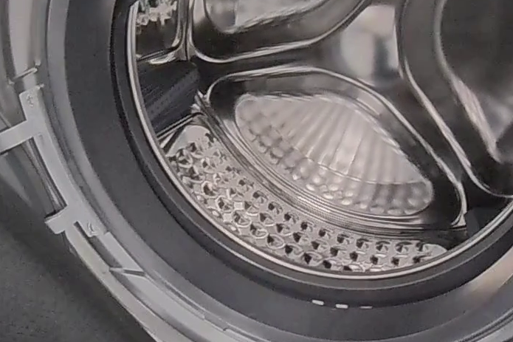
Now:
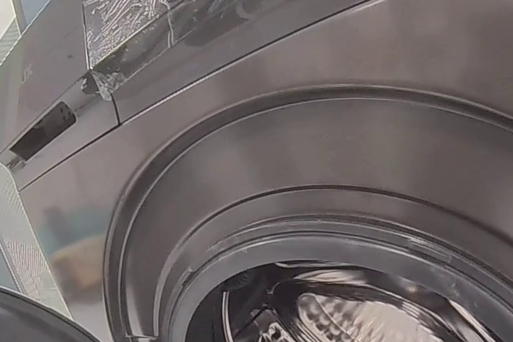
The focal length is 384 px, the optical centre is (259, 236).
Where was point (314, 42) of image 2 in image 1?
out of view
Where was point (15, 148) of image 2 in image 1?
out of view
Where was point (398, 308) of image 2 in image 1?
[352, 103]
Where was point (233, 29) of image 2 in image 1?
out of view
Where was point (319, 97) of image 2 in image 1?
out of view
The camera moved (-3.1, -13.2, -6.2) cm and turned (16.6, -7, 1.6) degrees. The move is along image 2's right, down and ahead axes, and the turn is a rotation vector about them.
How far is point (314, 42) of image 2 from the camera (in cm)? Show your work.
Same point in image 1: out of view, so can't triangulate
Depth by eye ≈ 15.7 cm
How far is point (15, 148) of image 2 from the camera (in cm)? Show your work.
Same point in image 1: out of view, so can't triangulate
Depth by eye ≈ 31.8 cm
